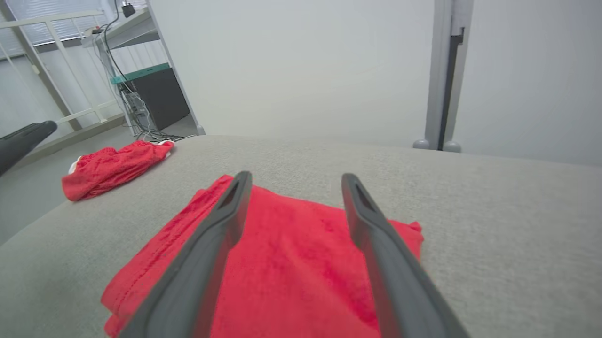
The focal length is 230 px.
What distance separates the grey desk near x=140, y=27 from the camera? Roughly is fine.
around 1.19 metres

